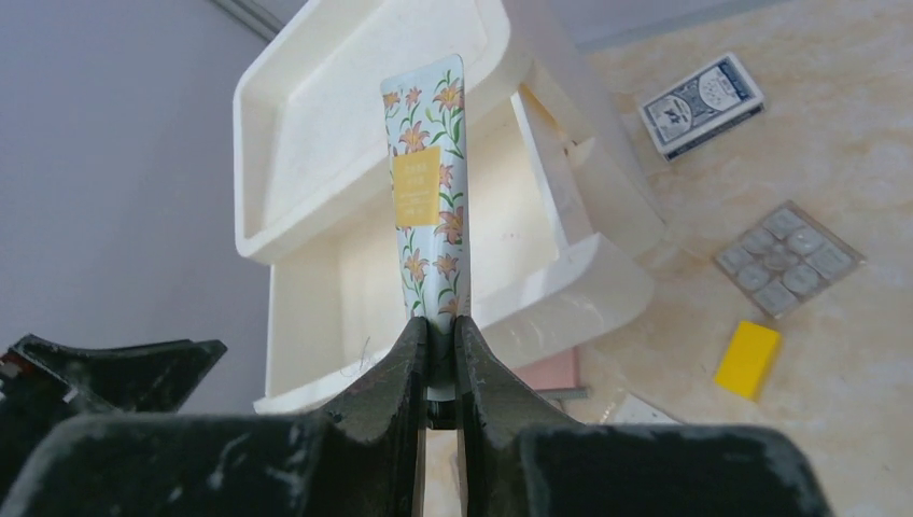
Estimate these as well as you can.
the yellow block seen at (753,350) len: 4.9 centimeters.
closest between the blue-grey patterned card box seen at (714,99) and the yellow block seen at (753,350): The yellow block.
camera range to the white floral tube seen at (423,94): 14.2 centimeters.
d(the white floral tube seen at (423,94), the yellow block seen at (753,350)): 30.0 centimeters.
